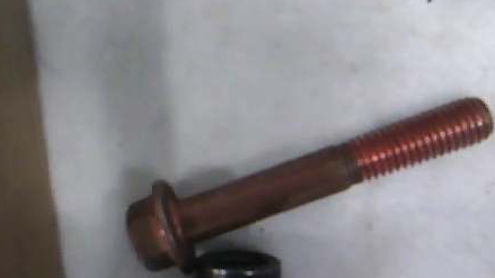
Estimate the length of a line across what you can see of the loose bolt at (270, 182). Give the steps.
Real size ≈ 7.5 cm
Edges: (132, 243), (465, 97)
Apparent size = √((465 − 132)² + (243 − 97)²) = 364 px
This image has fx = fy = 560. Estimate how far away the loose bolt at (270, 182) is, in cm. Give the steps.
Distance from the camera = focal length × real size ÷ apparent size = 560 × 7.5 ÷ 364 = 11.5 cm
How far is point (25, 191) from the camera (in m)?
0.117
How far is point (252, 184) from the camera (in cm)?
11.5
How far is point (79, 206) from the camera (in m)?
0.130
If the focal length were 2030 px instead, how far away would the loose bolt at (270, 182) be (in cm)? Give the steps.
Distance from the camera = focal length × real size ÷ apparent size = 2030 × 7.5 ÷ 364 = 41.8 cm
